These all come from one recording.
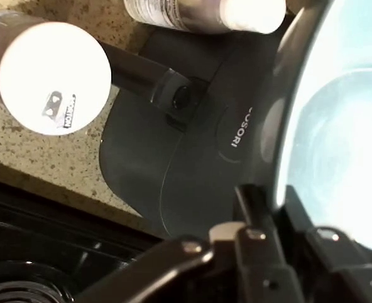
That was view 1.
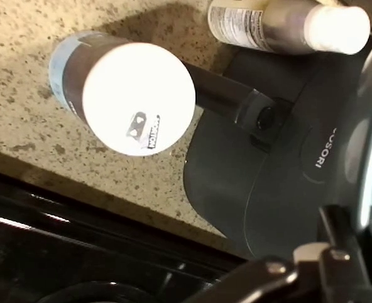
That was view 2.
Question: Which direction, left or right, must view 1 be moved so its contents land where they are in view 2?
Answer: right

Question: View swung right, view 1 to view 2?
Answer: no

